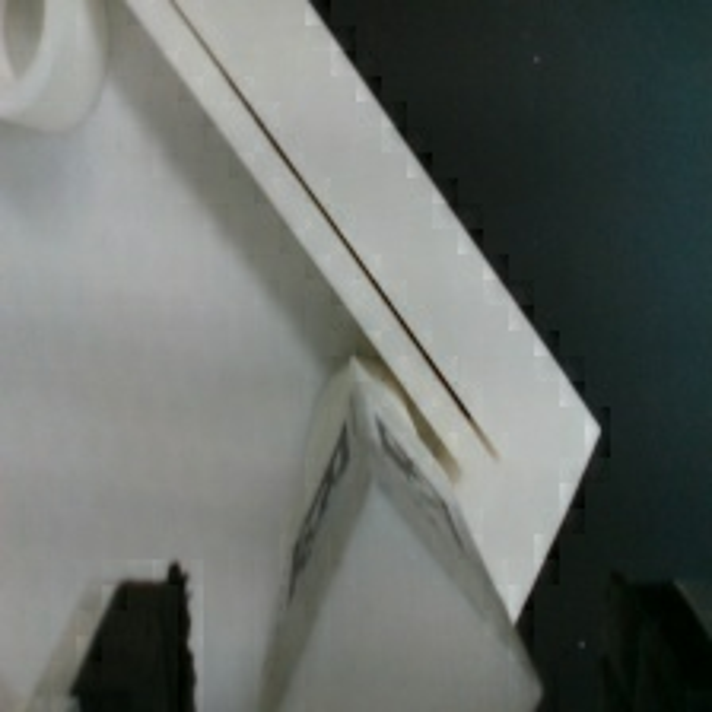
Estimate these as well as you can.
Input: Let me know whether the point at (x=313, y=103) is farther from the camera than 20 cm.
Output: No
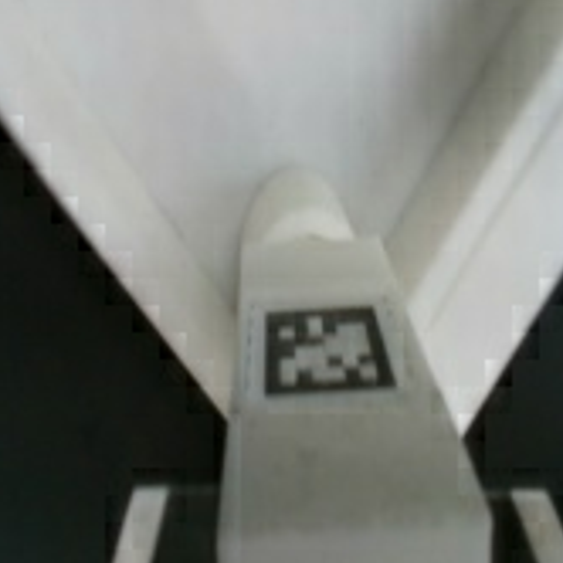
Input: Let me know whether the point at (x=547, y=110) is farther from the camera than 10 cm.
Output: Yes
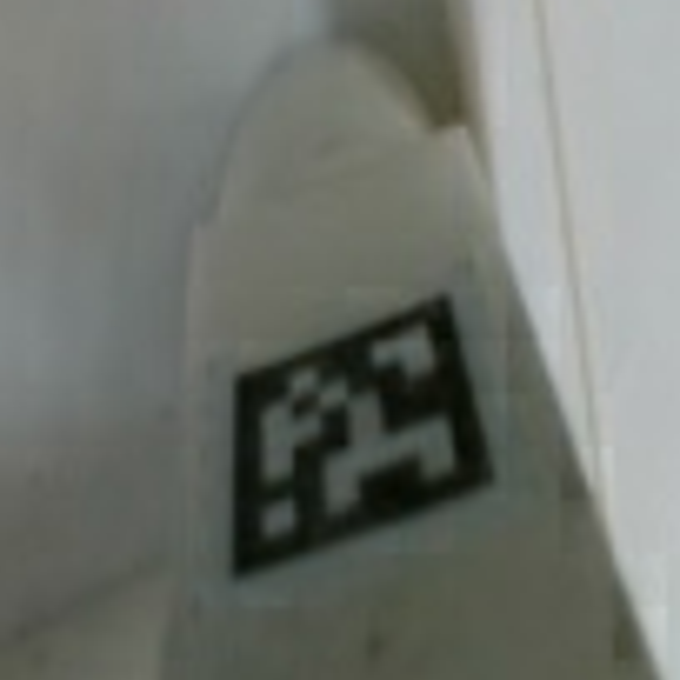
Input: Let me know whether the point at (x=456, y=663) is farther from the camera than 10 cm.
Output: No
